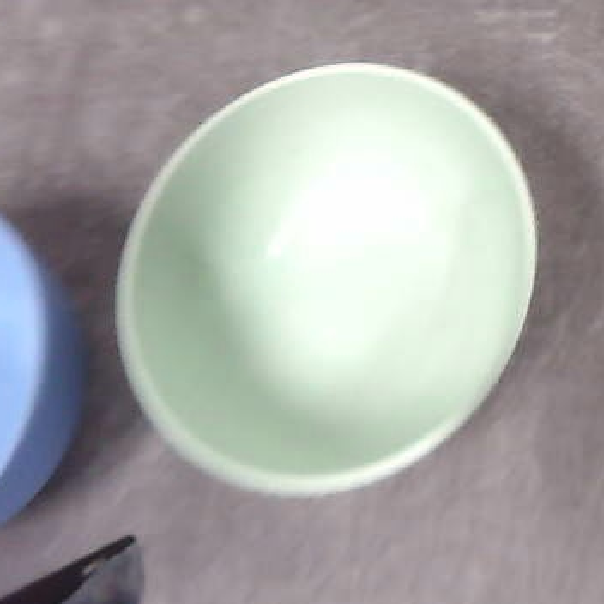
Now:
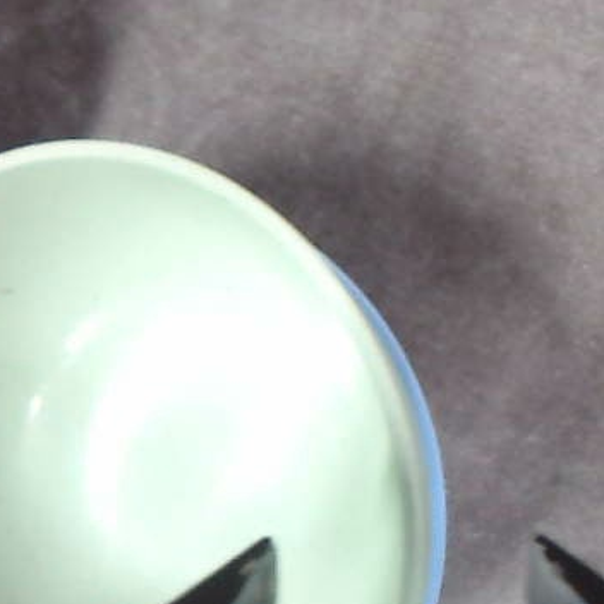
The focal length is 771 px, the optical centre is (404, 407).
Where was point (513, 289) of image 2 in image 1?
[132, 223]
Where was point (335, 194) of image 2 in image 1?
[28, 216]
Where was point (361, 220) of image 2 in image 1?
[44, 223]
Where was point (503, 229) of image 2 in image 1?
[119, 195]
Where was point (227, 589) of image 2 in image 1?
on the gripper
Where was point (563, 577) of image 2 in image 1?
on the gripper
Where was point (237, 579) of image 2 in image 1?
on the gripper
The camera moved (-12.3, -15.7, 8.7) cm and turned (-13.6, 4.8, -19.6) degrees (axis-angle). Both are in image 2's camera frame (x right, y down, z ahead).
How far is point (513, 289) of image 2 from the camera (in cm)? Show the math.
Same point in image 1: (132, 223)
Lens distortion: small
Corrected for the turn = (132, 223) rotated by (13.6, -4.8, 19.6) degrees = (147, -101)
Shift in y = -101 - 289 = -390 px
Pixels from centre = -101 - 407 = -508 px
Depth = (focal length · move down - pixels from centre · move ahead) / shift = (771 · (-15.7) - (-508) · 8.7) / (-390) = (-12104.7 - (-4419.6)) / (-390) = -7685.1 / (-390) = 19.7 cm
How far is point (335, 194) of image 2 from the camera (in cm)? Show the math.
Same point in image 1: (28, 216)
Lens distortion: small
Corrected for the turn = (28, 216) rotated by (13.6, -4.8, 19.6) degrees = (31, -159)
Shift in y = -159 - 194 = -353 px
Pixels from centre = -159 - 407 = -566 px
Depth = (focal length · move down - pixels from centre · move ahead) / shift = (771 · (-15.7) - (-566) · 8.7) / (-353) = (-12104.7 - (-4924.2)) / (-353) = -7180.5 / (-353) = 20.3 cm
